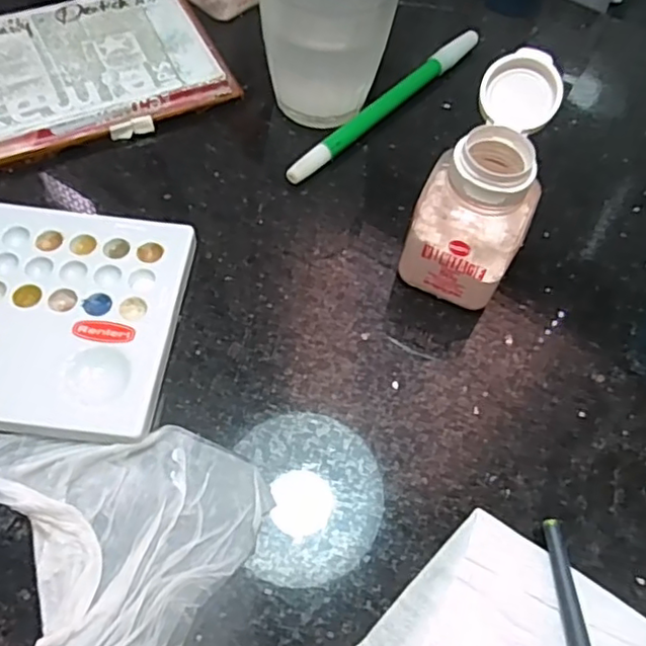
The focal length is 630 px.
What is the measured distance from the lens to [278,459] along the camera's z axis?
0.227 m

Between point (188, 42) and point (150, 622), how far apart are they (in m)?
0.264

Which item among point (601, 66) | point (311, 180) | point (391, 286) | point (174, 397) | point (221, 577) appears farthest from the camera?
point (601, 66)

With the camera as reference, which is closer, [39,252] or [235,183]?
[39,252]

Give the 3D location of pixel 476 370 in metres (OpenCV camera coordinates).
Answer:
(0.061, 0.019, 0.251)

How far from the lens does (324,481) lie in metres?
0.224

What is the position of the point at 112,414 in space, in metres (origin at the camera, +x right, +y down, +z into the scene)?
(-0.074, 0.032, 0.221)

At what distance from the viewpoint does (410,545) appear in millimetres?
214

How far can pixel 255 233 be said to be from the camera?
277mm

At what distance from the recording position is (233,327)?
0.252 meters

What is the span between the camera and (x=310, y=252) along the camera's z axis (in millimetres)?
273

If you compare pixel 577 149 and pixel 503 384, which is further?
pixel 577 149

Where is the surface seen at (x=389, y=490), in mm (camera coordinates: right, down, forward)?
(24, 60, 224)

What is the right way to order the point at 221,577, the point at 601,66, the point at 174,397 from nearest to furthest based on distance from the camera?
the point at 221,577 < the point at 174,397 < the point at 601,66

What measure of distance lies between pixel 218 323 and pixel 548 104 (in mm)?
149

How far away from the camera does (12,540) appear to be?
0.207 meters

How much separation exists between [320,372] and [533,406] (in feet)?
0.275

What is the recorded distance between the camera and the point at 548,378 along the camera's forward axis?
0.250 m

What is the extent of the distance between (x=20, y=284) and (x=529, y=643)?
0.222 m

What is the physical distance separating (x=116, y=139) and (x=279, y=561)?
0.205 metres

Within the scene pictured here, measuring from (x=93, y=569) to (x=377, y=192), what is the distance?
194 millimetres

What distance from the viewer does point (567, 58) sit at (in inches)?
13.95

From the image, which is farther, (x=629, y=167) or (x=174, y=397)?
(x=629, y=167)
